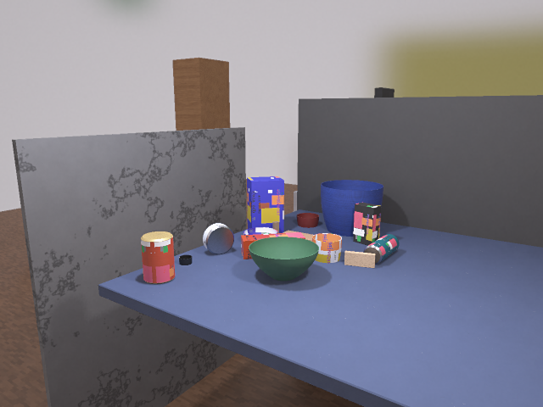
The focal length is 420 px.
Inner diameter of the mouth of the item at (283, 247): 7 inches
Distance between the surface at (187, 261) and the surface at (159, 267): 5 inches
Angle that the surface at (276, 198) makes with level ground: 90 degrees
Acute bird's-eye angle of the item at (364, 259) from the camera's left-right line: 18 degrees
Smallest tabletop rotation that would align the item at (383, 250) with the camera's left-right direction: 54 degrees
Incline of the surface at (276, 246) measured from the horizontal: 63 degrees
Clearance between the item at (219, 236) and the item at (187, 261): 2 inches
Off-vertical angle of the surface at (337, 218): 11 degrees
